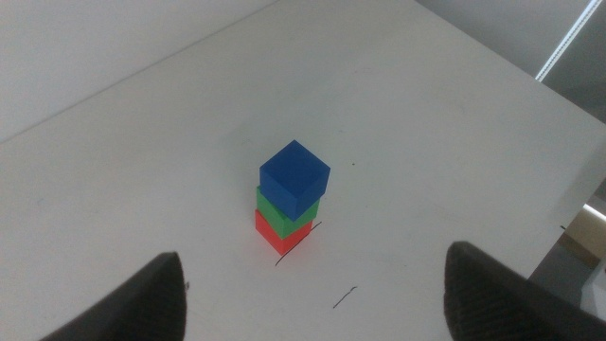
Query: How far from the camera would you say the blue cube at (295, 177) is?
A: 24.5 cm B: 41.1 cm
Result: B
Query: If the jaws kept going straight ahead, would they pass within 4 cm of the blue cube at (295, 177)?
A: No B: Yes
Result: A
